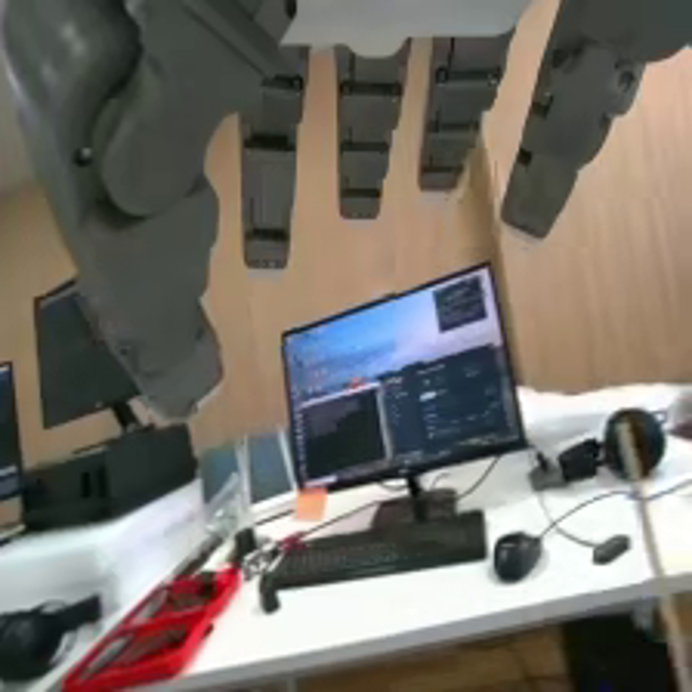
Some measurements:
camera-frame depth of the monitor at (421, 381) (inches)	39
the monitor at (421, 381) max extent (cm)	52
